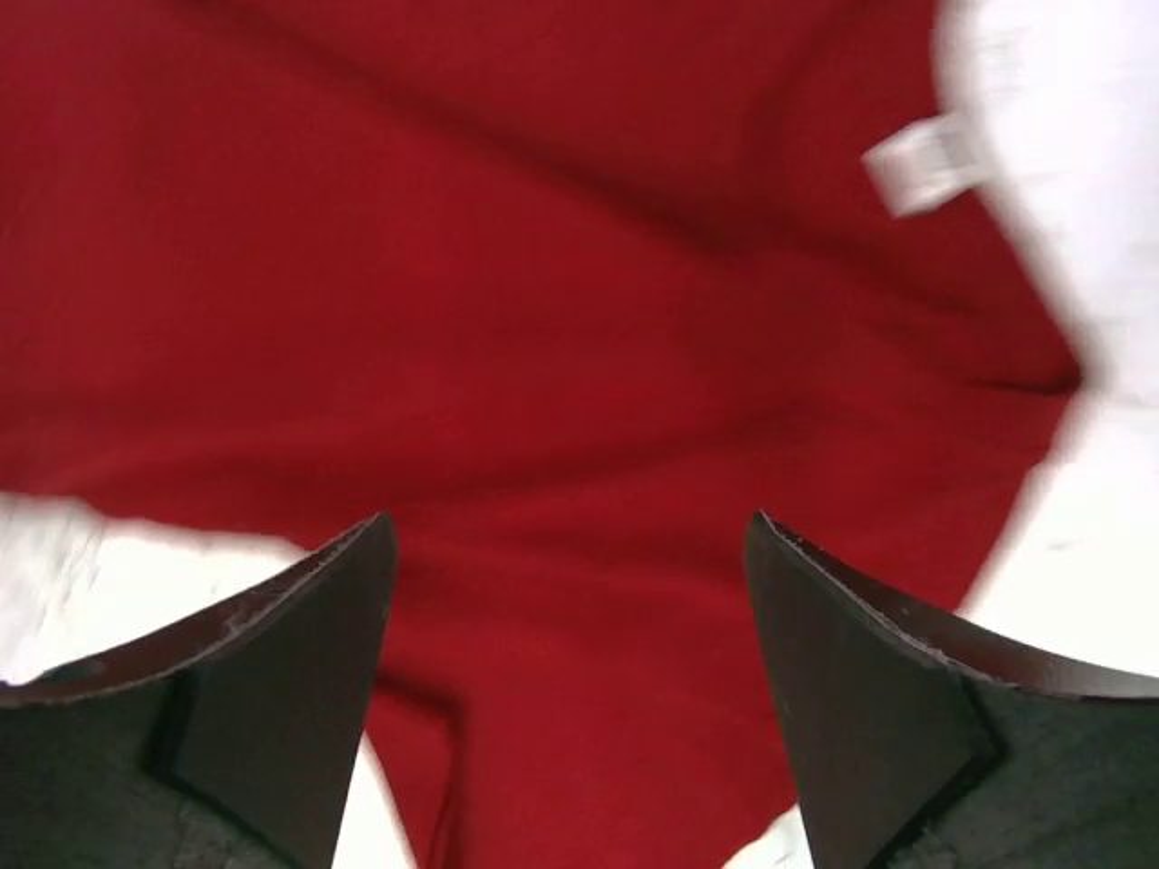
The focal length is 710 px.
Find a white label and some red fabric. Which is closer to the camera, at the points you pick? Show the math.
White label: at (928, 163), depth: about 24.0 cm
Red fabric: at (549, 281), depth: about 27.8 cm
Compare the depths: 24.0 < 27.8
Answer: white label
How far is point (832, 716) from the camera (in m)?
0.099
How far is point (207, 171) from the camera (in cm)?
31.8
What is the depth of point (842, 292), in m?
0.248
